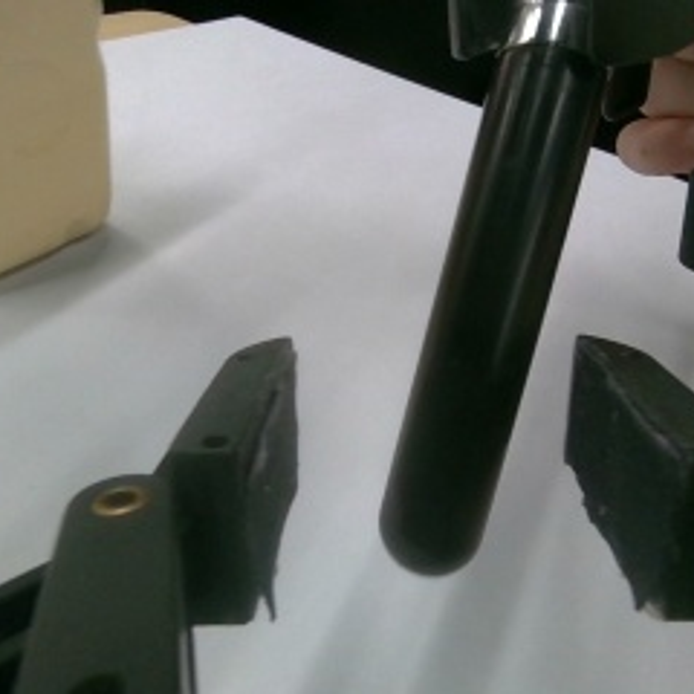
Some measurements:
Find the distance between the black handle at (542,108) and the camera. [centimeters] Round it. 8 centimeters
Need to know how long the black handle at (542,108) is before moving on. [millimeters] 79 millimeters
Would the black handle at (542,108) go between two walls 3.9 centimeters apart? Yes
